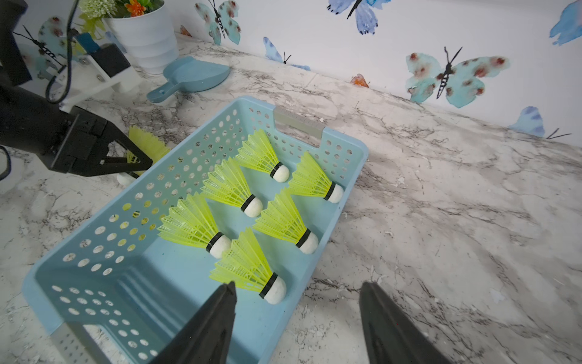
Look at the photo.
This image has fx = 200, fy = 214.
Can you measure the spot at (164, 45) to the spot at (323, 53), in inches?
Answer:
14.4 inches.
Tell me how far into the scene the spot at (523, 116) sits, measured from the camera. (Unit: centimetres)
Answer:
36.7 centimetres.
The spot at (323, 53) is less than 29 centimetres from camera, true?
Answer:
No.
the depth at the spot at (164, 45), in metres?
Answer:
0.467 metres.
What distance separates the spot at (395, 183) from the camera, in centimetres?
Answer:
32.0 centimetres.
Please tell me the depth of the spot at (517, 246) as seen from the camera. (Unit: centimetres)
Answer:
26.4 centimetres.
